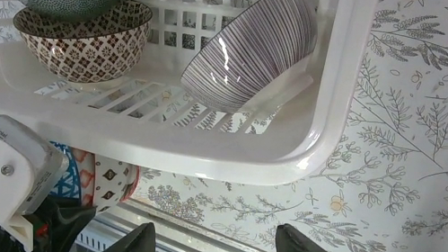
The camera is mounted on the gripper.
Side to side, the width of the striped bowl at (271,36) is about 4.6 centimetres.
The length of the striped bowl at (271,36) is about 10.0 centimetres.
Taking depth into account, the white dish rack at (134,121) and the brown-diamond bowl at (98,49) are 6.3 centimetres apart.
